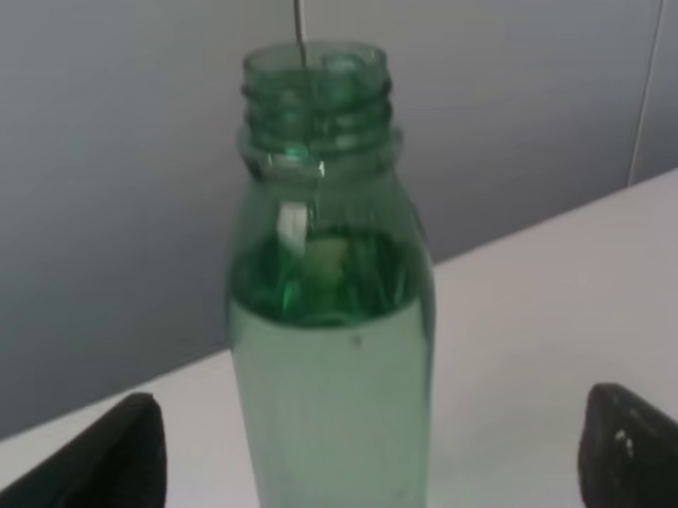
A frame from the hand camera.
Find the distance between pixel (572, 486) and the camera. Use cm.
About 28.3 cm.

What distance is pixel (242, 219) from the camera at (cm)?
Close to 47.3 cm.

between pixel (32, 443) and pixel (613, 373) which is further from camera
Probably pixel (613, 373).

For this image, determine the depth of pixel (219, 461). Use cm.
It's 29.2 cm away.

For this image, determine the depth of pixel (222, 433). Use cm.
Depth: 30.7 cm.

Need depth of pixel (200, 486) from the camera. Use cm.
It's roughly 28.0 cm from the lens.

Give an estimate of the distance between pixel (219, 461) and pixel (222, 433). Use cm.
About 1.7 cm apart.

How far is it from pixel (613, 373) over to pixel (572, 486) (cm)?
~9.0 cm

